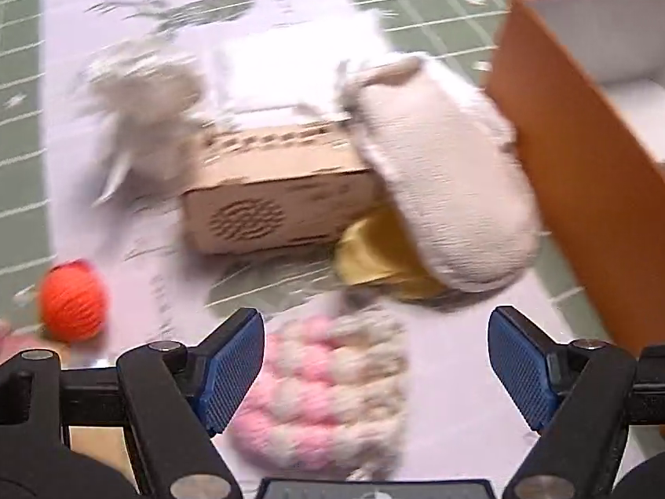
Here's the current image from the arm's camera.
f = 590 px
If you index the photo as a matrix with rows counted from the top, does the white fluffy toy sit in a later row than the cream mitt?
no
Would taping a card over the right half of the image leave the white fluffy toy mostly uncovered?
yes
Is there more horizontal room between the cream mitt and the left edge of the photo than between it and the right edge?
yes
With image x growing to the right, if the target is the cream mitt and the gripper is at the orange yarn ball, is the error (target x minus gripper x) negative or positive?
positive
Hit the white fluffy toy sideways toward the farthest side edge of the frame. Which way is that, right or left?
right
